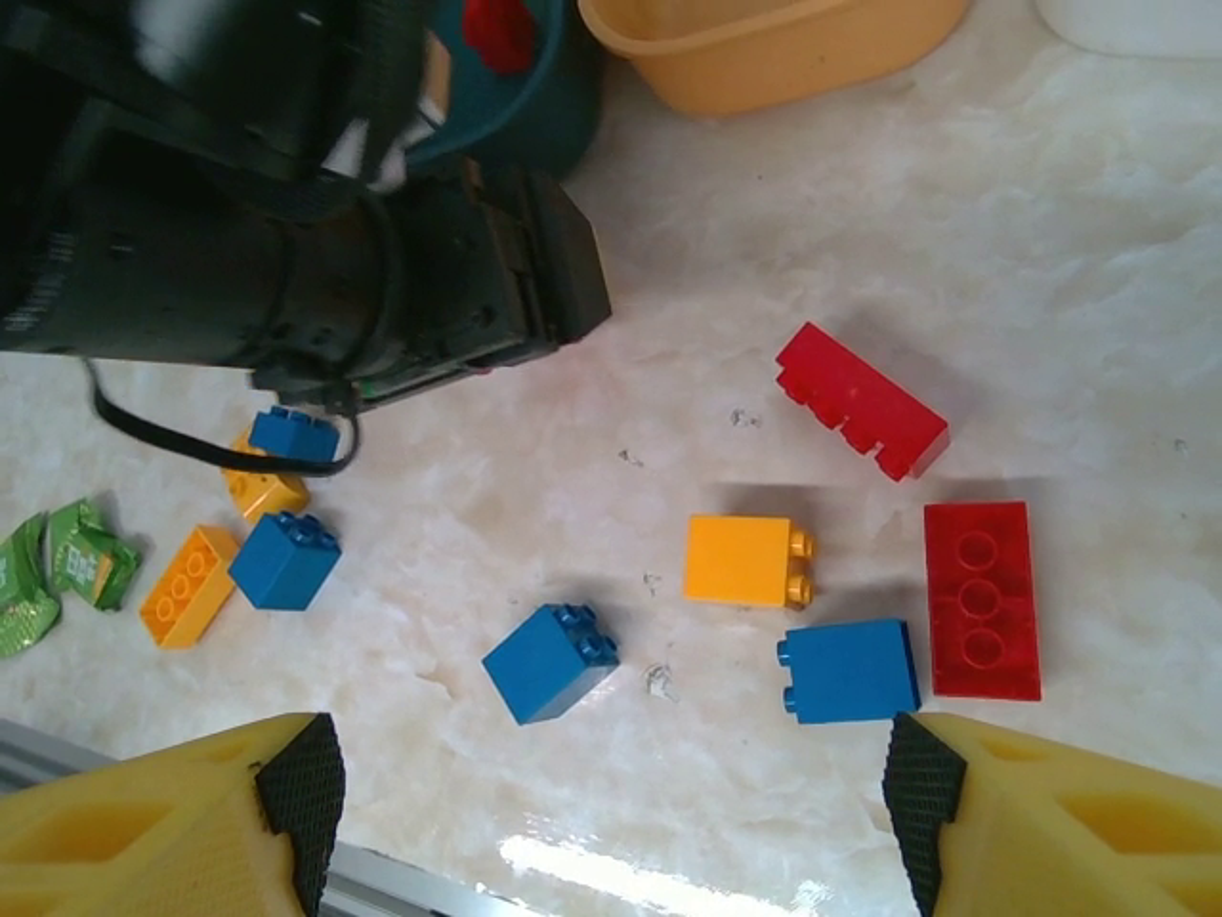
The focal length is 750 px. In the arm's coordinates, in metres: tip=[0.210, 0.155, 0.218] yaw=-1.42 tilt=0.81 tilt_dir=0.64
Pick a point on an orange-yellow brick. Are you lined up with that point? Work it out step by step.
Orange-yellow brick: at (747, 562)
Where the gripper would land, going straight down: (847, 686)
Gap right in the picture ≈ -0.031 m
Gap up in the picture ≈ 0.043 m
Picture right, in the arm's axes = (cos(yaw), sin(yaw)) = (cos(-1.42), sin(-1.42)) = (0.150, -0.989)
Picture up, in the arm's axes = (-sin(yaw), cos(yaw)) = (0.989, 0.150)
Move = gap right × picture right + gap up × picture up = -0.031 × (0.150, -0.989) + 0.043 × (0.989, 0.150) = (0.038, 0.037) m
Target = tip + move = (0.210, 0.155) + (0.038, 0.037) = (0.248, 0.192) m
Distance to move = √(0.038² + 0.037²) = 0.053 m
Lined up (within 0.02 m)? 0.053 ≥ 0.02, so no
